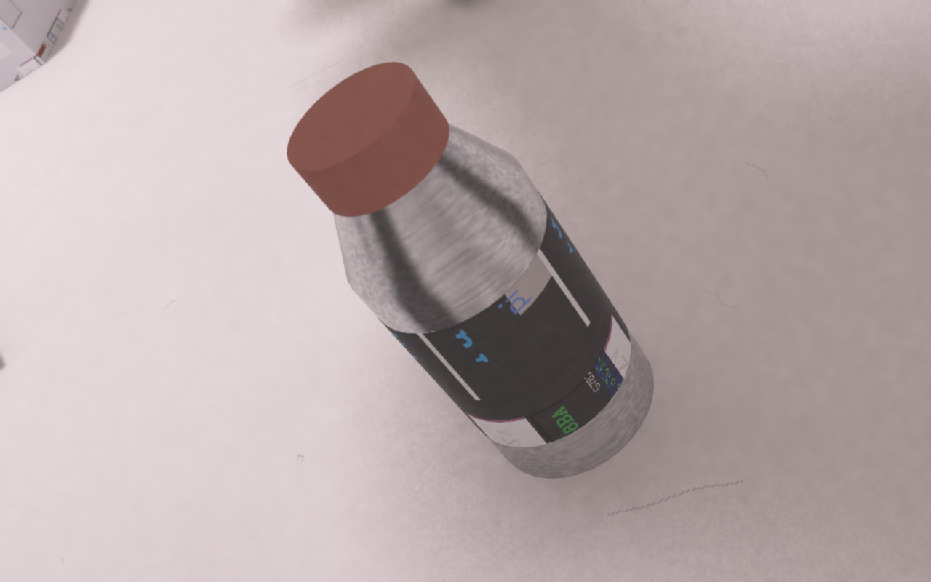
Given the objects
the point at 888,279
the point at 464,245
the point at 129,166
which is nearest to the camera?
the point at 464,245

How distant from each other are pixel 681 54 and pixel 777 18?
0.03 meters

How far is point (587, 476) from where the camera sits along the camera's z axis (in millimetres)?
234

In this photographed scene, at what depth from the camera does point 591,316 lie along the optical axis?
0.22 metres

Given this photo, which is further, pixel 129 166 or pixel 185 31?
pixel 185 31

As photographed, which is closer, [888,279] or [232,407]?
[888,279]

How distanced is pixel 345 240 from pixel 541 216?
0.04m

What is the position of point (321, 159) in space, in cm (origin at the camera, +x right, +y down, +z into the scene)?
(-2.7, -2.5, 18.4)

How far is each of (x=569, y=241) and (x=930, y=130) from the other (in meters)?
0.10

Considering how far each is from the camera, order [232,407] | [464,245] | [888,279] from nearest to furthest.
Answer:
[464,245], [888,279], [232,407]

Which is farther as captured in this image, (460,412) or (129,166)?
(129,166)

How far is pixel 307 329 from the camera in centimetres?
33.4

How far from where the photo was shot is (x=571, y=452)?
0.754 feet

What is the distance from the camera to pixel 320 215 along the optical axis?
37.8cm

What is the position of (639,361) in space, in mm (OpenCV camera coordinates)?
(42, 17, 237)

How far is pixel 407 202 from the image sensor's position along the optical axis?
18.7 cm

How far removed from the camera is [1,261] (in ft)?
1.70

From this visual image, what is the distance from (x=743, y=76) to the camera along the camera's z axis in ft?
0.99

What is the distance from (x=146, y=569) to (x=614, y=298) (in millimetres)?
163

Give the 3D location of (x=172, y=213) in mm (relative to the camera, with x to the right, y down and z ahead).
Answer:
(-135, -36, 448)

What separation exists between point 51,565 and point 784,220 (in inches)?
10.03

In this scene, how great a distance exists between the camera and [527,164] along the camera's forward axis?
1.081 ft

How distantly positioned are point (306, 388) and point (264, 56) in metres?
0.26
